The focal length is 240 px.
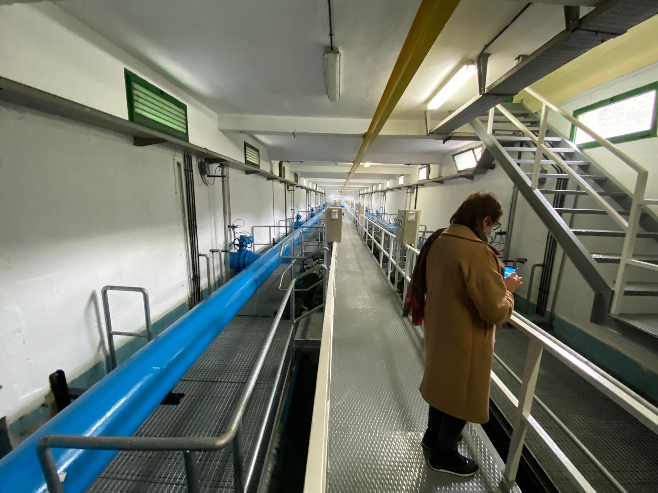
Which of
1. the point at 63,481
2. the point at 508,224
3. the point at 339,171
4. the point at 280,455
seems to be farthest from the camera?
the point at 339,171

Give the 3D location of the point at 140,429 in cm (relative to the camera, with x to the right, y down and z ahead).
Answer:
(-150, 145, 188)

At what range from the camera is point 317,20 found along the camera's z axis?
2.01 metres

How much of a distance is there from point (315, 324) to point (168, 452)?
1965 mm

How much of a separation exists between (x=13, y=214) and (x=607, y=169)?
20.2ft

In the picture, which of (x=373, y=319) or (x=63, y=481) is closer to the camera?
(x=63, y=481)

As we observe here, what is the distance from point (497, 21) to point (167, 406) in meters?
4.39

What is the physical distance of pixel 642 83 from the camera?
276 centimetres

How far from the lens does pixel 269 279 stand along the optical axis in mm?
5445

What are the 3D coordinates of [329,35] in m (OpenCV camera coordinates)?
(0.00, -1.95, 2.18)

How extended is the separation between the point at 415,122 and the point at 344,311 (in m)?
3.65

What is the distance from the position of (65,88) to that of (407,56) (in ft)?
9.16

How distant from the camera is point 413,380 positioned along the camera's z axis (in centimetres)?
196

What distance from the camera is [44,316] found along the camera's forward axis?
190 centimetres

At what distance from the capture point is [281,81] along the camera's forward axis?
3.04m

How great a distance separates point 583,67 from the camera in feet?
10.4

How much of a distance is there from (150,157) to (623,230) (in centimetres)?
587

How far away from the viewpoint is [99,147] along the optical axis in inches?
91.6

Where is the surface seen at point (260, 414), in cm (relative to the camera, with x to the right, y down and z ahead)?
(-59, 146, 205)

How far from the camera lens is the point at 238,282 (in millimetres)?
3061

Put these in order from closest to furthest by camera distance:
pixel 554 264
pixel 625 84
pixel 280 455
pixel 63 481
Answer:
pixel 63 481, pixel 280 455, pixel 625 84, pixel 554 264

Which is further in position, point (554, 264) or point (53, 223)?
point (554, 264)

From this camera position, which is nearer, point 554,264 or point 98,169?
point 98,169
